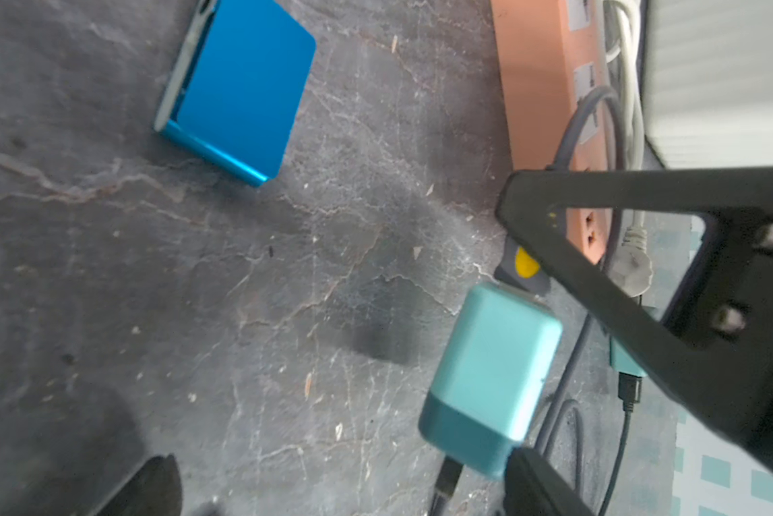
With 2 centimeters more along my pointing direction, would I still be short of the teal charger? -> Yes.
How far sideways must you move the gripper to be aligned with the teal charger? Report lengths in cm. Count left as positive. -> -4.5
